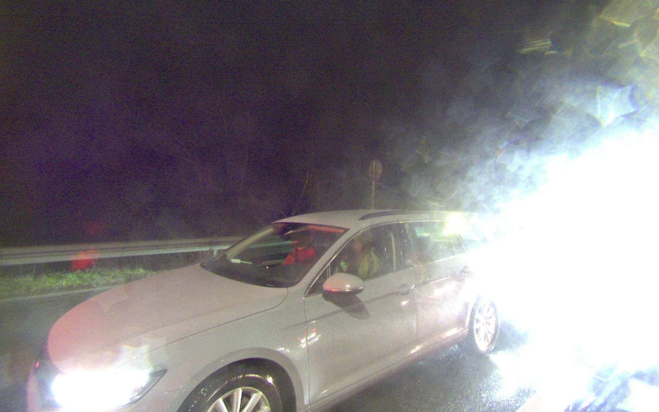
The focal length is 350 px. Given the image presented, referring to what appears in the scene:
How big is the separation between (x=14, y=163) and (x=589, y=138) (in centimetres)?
4730

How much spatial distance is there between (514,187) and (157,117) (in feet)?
91.8

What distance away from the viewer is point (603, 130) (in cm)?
3539

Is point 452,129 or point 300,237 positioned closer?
point 300,237

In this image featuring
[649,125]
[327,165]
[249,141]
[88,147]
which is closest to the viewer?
[88,147]

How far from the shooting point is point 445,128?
84.0 ft

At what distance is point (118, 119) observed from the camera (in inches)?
569

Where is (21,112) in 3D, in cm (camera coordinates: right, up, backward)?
(-1958, 570, -2173)

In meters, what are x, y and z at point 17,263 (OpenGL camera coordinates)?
(-5.59, -0.99, -6.15)

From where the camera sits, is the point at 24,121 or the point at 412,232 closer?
the point at 412,232

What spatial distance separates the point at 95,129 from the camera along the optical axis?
13.4 m

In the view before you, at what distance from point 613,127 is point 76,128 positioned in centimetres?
4369

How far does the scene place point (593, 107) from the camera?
42.4 m

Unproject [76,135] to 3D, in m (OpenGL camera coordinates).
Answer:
(-9.51, 2.55, -12.89)

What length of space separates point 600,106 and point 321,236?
5133cm

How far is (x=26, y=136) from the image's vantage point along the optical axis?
2014 cm

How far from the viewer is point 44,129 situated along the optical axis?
20.8 metres

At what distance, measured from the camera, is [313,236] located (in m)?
3.55

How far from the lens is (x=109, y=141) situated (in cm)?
1398

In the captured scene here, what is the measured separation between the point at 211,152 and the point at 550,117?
56.4 m

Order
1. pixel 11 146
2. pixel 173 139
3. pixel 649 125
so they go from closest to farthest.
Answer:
pixel 173 139 < pixel 11 146 < pixel 649 125

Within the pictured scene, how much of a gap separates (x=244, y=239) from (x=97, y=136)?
13.4 metres

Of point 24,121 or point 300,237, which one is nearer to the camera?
point 300,237
